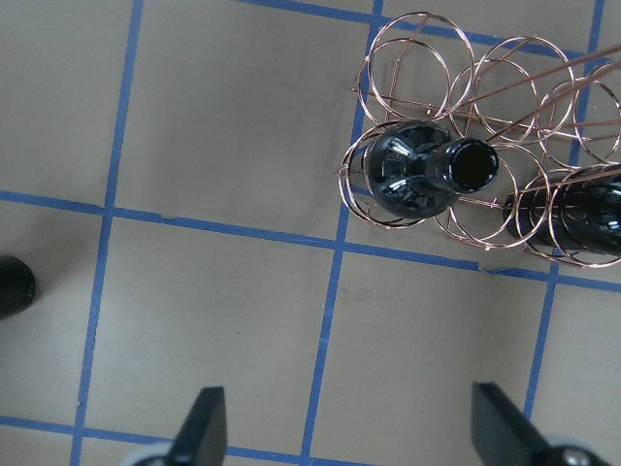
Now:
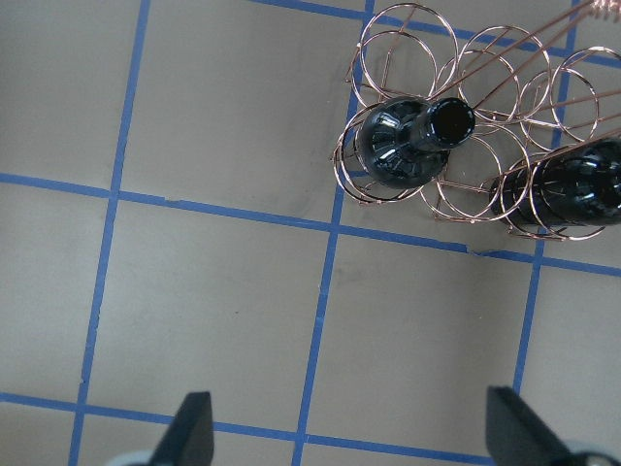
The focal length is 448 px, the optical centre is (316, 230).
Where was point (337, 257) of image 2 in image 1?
[342, 276]
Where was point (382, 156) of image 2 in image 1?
[392, 185]
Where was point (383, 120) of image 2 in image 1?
[394, 146]
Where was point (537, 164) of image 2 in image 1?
[557, 187]
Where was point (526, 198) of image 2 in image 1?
[544, 221]
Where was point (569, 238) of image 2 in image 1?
[589, 265]
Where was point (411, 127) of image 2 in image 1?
[426, 161]
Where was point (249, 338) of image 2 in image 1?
[251, 360]
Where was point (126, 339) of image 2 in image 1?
[124, 361]
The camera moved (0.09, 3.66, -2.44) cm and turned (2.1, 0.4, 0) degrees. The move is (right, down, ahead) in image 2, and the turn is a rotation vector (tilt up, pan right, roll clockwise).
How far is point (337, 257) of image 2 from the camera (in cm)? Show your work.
Match in image 1: (342, 276)
Lens distortion: small
Without the rotation = (342, 276) rotated by (-2.1, -0.4, 0) degrees = (339, 293)
Shift in y = 293 − 257 = 36 px
Pixels from centre = 293 − 230 = 63 px
Depth = (focal length × move down − pixels from centre × move ahead) ÷ shift = (448 × 3.66 − 63 × (-2.44)) ÷ 36 = (1639.68 − (-153.72)) ÷ 36 = 1793.4 ÷ 36 = 49.8 cm
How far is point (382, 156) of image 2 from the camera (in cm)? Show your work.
Match in image 1: (392, 185)
Lens distortion: small
Without the rotation = (392, 185) rotated by (-2.1, -0.4, 0) degrees = (389, 202)
Shift in y = 202 − 156 = 46 px
Pixels from centre = 202 − 230 = -28 px
Depth = (focal length × move down − pixels from centre × move ahead) ÷ shift = (448 × 3.66 − (-28) × (-2.44)) ÷ 46 = (1639.68 − 68.32) ÷ 46 = 1571.36 ÷ 46 = 34.2 cm
